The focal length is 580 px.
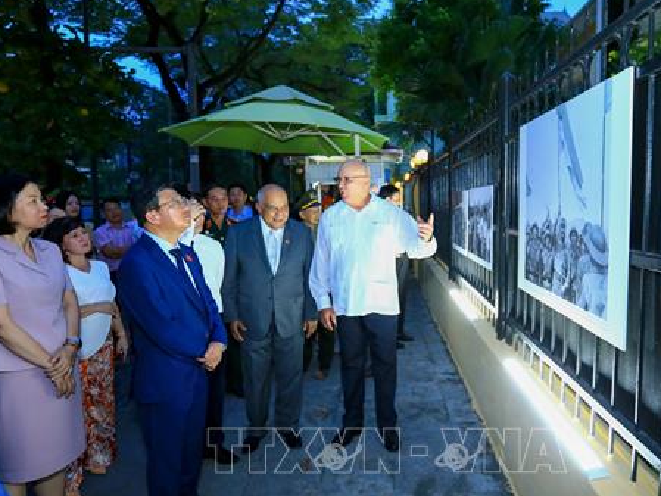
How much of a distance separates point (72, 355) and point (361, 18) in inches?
618

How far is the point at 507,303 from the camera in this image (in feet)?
14.0

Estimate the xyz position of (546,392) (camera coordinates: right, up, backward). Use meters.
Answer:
(1.28, -0.85, -3.30)

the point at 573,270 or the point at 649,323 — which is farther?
the point at 573,270

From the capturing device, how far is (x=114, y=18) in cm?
1609

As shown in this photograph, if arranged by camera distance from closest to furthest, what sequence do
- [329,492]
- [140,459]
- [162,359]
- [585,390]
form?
[585,390]
[162,359]
[329,492]
[140,459]

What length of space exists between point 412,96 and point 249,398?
48.9ft

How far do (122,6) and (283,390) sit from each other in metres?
14.6

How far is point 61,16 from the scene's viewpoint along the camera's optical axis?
1571 cm

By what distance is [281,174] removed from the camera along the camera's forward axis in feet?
129

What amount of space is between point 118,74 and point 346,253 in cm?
580

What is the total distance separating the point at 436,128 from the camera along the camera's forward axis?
56.0 ft

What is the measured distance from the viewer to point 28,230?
121 inches

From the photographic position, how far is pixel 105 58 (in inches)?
335

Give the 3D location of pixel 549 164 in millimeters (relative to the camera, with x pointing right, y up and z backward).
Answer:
(1192, 456, -3034)

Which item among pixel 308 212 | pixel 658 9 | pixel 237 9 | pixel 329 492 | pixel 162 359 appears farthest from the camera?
pixel 237 9

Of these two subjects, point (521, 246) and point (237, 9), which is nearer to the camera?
point (521, 246)

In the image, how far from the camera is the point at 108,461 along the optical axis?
4321 millimetres

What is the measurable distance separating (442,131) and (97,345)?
1299 centimetres

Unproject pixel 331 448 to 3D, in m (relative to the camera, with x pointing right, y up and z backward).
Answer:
(0.02, -1.52, -4.41)

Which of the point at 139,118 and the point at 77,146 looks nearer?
the point at 77,146

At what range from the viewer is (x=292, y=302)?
4.50 m

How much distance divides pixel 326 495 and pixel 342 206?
6.73ft
